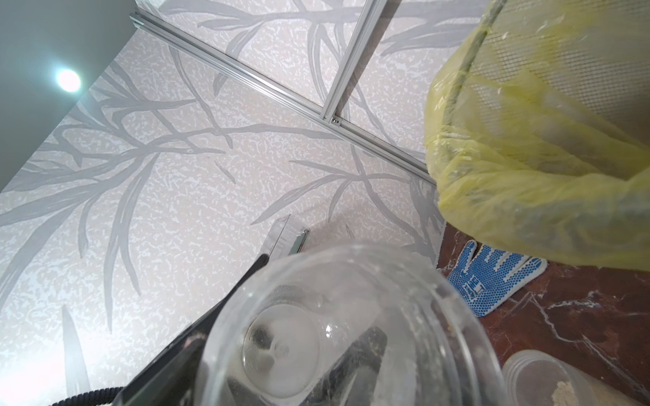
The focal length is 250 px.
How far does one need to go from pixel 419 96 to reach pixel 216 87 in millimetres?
513

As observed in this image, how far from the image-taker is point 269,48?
1.934 ft

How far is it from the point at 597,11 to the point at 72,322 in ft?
2.80

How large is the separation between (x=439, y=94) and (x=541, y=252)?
18.1 cm

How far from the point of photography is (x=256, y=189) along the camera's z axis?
625 mm

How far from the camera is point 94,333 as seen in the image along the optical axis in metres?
0.47

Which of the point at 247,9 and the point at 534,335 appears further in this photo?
the point at 247,9

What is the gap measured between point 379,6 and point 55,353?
82.6 cm

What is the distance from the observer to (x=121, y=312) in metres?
0.49

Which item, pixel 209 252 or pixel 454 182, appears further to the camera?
pixel 209 252

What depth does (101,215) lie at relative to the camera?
0.52m

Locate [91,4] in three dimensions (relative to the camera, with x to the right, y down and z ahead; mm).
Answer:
(-510, -403, 520)

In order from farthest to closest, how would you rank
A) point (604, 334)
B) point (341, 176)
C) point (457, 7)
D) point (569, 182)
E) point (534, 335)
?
point (341, 176) > point (457, 7) > point (534, 335) > point (604, 334) > point (569, 182)

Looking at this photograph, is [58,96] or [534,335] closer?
[534,335]

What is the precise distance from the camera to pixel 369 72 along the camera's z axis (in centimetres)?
55.0

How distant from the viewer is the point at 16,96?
45.2 cm

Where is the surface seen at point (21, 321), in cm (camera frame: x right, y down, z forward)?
(-58.8, 21.5, 44.2)

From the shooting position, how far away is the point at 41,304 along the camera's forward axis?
17.96 inches

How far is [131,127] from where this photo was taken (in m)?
0.58

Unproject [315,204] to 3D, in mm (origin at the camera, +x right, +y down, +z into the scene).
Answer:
(-27, 6, 657)

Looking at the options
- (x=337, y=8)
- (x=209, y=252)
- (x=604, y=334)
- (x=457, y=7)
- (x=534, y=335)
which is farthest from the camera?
(x=209, y=252)

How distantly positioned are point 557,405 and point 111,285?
707 millimetres

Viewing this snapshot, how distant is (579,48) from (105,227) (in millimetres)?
777
